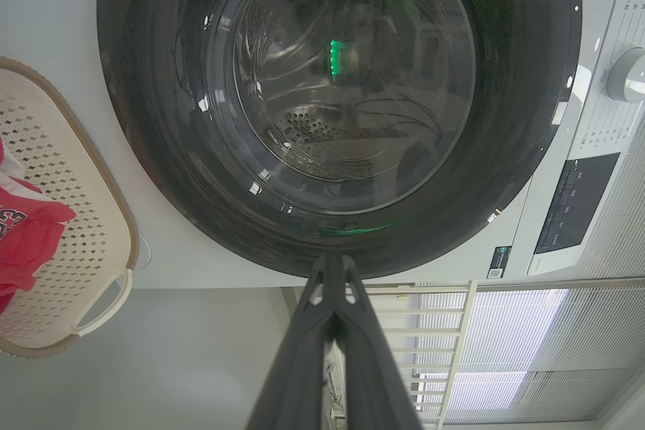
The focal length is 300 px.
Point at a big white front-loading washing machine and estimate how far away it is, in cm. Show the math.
Position in the image: (397, 133)
Endpoints: (129, 143), (629, 143)
Size in the image = 629 - 129 = 500 px
True size: about 62.7 cm
Depth = focal length * true size / size in the image = 300 * 62.7 / 500 = 37.6 cm
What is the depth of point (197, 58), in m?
0.332
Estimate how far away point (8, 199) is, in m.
0.302
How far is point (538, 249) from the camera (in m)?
0.464
